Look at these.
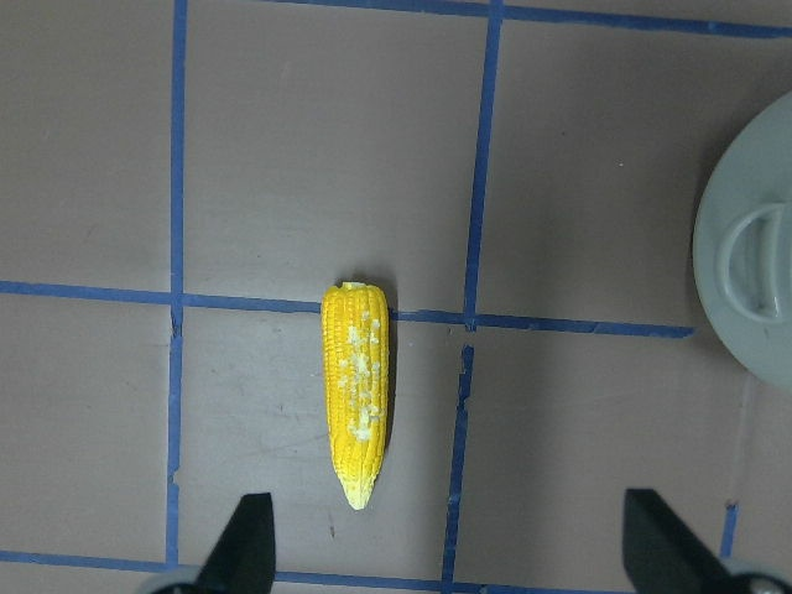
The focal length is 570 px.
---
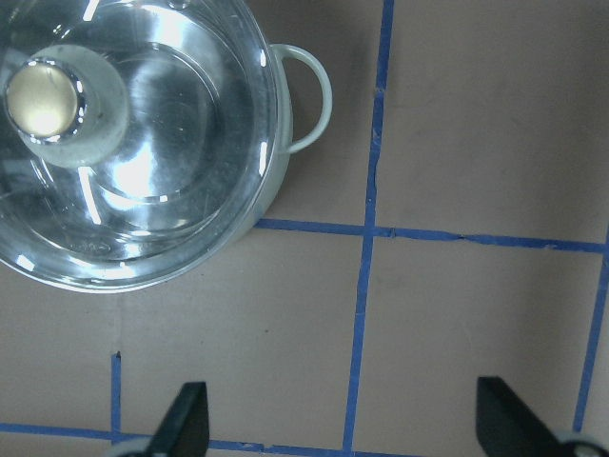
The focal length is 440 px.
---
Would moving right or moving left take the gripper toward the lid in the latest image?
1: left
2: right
1
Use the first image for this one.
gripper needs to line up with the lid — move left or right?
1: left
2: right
2
